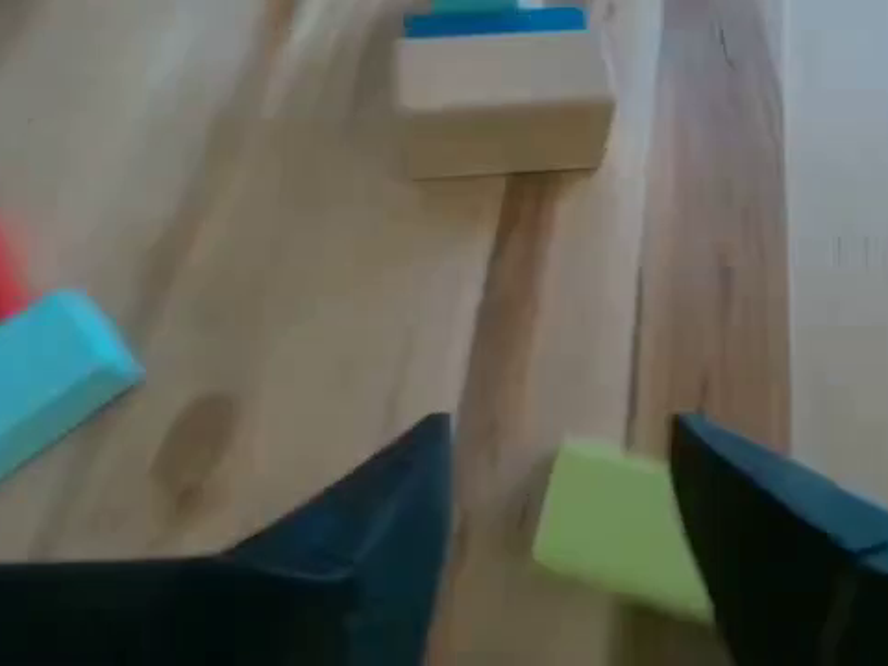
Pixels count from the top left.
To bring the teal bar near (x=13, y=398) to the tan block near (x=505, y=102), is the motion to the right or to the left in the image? Right.
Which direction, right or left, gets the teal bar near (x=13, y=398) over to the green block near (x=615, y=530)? Right.
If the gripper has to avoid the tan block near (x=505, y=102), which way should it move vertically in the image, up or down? Down.
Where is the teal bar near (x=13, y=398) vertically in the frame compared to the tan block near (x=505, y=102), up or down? Down.
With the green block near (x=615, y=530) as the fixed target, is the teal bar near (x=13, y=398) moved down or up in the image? Down.
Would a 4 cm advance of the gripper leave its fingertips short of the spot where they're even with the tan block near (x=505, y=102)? Yes.
